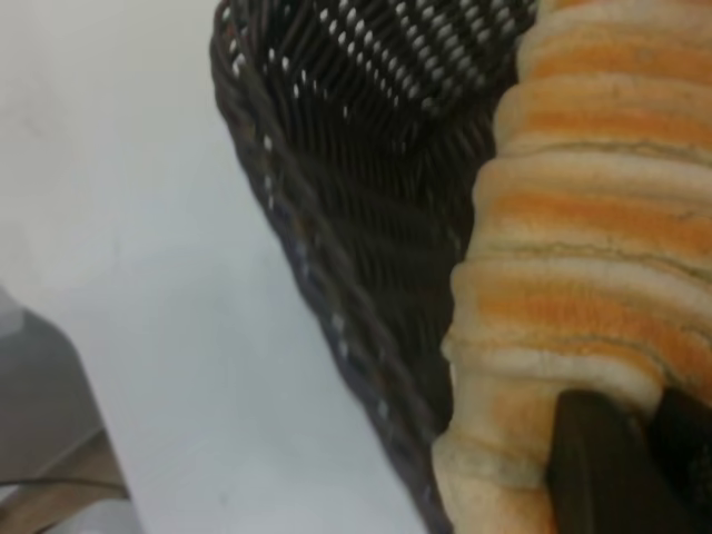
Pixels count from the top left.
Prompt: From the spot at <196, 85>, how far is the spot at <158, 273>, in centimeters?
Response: ~9.6 centimeters

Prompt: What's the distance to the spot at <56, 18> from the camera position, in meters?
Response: ~0.375 meters

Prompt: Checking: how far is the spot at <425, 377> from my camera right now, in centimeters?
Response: ~16.5 centimeters

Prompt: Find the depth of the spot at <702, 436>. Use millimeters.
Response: ~107 millimeters

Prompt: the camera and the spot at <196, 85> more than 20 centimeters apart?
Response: yes

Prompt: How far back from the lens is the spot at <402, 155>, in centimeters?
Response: ~27.1 centimeters

